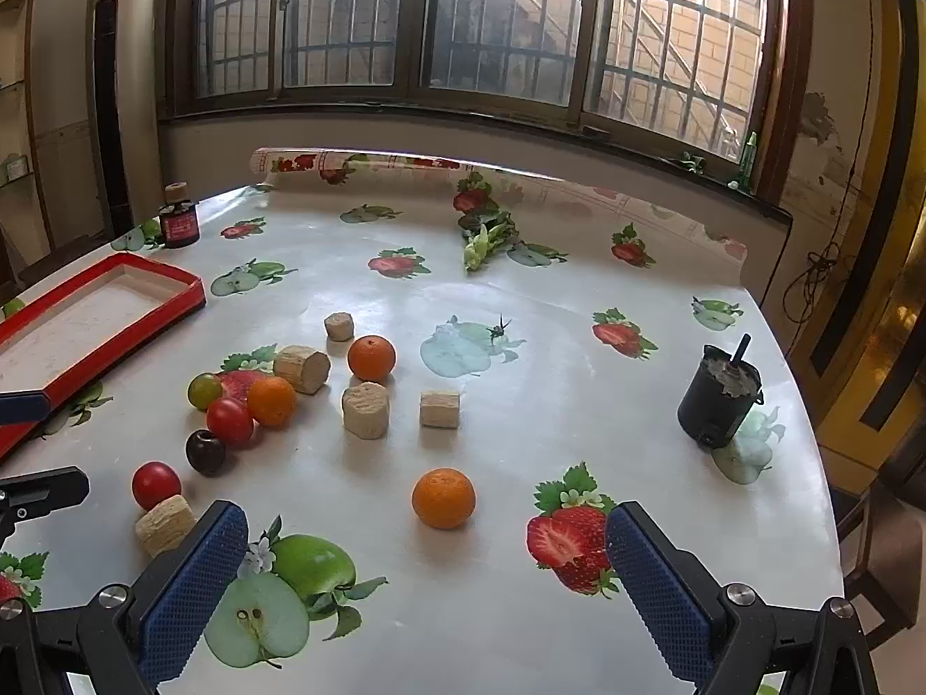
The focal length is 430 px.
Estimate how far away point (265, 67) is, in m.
1.54
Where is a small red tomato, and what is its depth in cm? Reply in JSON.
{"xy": [156, 483], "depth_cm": 20.8}
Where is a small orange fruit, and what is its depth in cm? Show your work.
Location: (272, 398)
Edges: (271, 376), (271, 426)
Size in pixels = 426 - 376 = 50 px
Real size ≈ 3.3 cm
Distance = focal length * real size / size in pixels = 430 * 3.3 / 50 = 28.4 cm
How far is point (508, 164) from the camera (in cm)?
125.7
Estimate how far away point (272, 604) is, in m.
0.19
